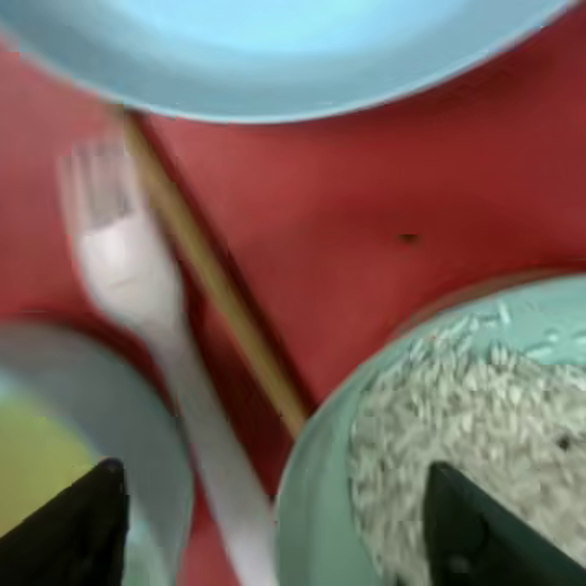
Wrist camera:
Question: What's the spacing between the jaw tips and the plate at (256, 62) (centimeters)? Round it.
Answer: 9 centimeters

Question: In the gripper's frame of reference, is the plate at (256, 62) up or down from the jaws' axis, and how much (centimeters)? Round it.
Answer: up: 7 centimeters

